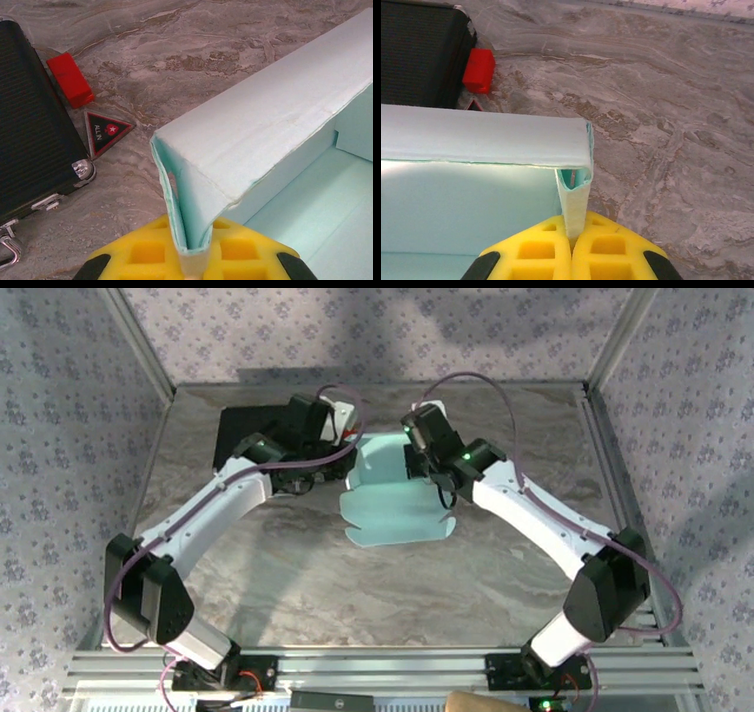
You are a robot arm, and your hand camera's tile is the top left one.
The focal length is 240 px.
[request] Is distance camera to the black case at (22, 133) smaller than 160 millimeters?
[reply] nope
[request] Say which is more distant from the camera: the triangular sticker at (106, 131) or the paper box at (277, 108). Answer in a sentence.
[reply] For the triangular sticker at (106, 131) versus the paper box at (277, 108), the deeper object is the triangular sticker.
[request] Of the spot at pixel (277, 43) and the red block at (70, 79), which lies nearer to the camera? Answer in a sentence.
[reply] Of the spot at pixel (277, 43) and the red block at (70, 79), the shallower in depth is the red block at (70, 79).
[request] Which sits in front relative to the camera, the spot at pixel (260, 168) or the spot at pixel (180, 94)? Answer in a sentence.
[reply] Checking the spot at pixel (260, 168) against the spot at pixel (180, 94), the one with less depth is the spot at pixel (260, 168).
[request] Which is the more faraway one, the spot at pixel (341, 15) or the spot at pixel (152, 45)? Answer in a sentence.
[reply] Of the two, the spot at pixel (341, 15) and the spot at pixel (152, 45), the farther is the spot at pixel (341, 15).
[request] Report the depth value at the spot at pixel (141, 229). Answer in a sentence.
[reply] The image puts the spot at pixel (141, 229) at a depth of 78 millimeters.
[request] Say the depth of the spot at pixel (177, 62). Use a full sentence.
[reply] The distance between the camera and the spot at pixel (177, 62) comes out to 359 millimeters.
